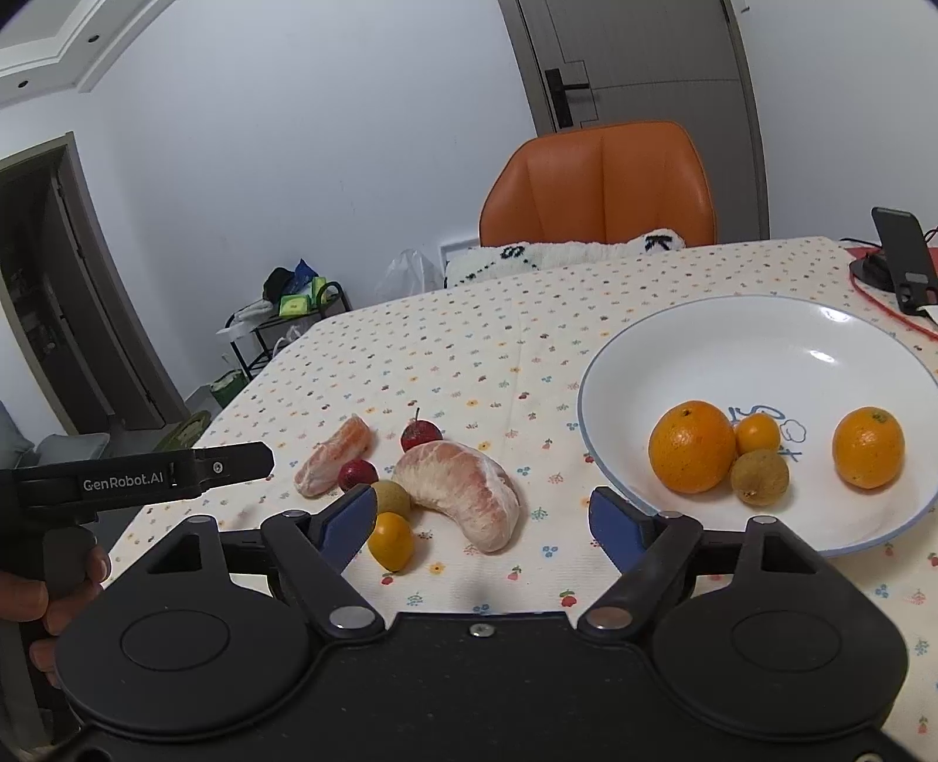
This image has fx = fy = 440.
[request] Which direction, left or right as seen in the image, should the brownish fruit at [761, 475] be nudged to get it closer to the curved peeled pomelo segment at [464, 490]?
[reply] left
[request] If x increases rightward in the image, is the image x of the small yellow fruit at [391, 540] minus the image x of the brownish fruit at [761, 475] positive or negative?
[reply] negative
